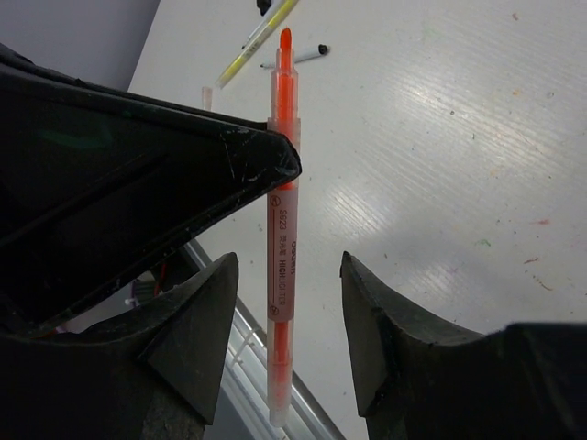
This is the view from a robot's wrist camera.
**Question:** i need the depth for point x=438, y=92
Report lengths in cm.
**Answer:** The camera is 29 cm from point x=438, y=92.

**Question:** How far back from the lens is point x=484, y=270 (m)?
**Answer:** It's roughly 0.26 m from the lens.

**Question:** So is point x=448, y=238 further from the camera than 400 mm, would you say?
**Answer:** no

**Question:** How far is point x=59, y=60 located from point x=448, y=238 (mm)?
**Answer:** I'd say 620 mm.

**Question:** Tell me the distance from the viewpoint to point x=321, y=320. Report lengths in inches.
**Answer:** Depth: 14 in.

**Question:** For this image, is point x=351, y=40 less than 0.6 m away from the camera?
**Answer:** yes

